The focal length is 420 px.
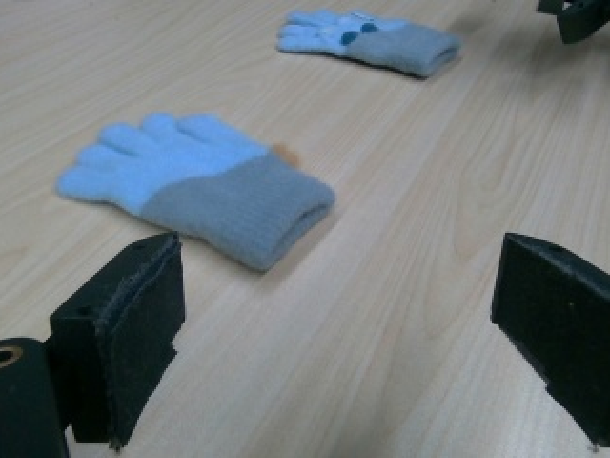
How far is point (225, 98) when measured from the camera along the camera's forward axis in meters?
0.267

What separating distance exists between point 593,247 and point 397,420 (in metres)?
0.126

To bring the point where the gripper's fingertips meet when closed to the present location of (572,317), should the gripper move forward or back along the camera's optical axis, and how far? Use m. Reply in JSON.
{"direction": "back", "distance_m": 0.040}

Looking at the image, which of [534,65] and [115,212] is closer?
[115,212]

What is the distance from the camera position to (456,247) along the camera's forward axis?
0.186 m

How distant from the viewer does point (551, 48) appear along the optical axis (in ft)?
1.053

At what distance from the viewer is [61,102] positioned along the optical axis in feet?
0.860

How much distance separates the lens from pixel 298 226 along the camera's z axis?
0.596 feet

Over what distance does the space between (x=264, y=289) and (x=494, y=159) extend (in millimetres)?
149

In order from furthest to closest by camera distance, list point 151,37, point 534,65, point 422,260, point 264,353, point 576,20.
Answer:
point 151,37 → point 534,65 → point 576,20 → point 422,260 → point 264,353

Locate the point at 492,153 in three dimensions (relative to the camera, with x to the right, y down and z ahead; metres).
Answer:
(0.105, -0.042, 0.232)

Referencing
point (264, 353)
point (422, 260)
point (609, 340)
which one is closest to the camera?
point (609, 340)

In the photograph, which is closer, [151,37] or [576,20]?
[576,20]

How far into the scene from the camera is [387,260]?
0.594 ft

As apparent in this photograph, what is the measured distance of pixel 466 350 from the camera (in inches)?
6.05

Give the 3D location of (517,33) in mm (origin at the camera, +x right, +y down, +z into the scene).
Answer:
(175, -161, 339)

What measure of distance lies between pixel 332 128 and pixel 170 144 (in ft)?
0.305

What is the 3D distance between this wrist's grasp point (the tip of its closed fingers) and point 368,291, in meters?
0.062

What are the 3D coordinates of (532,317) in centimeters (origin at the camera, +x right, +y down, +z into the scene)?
(4.6, 1.8, 8.3)

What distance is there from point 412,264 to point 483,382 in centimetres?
5.4

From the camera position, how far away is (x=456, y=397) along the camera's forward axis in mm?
142

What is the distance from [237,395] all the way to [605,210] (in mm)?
194

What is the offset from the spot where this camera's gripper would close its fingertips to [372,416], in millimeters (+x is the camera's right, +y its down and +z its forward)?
(13, 55, 24)

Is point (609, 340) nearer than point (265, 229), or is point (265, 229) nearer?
point (609, 340)

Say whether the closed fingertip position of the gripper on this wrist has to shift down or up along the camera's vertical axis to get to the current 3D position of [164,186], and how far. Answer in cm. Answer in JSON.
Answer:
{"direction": "up", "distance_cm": 2.8}

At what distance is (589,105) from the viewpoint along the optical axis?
267 mm

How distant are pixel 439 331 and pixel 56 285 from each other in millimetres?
156
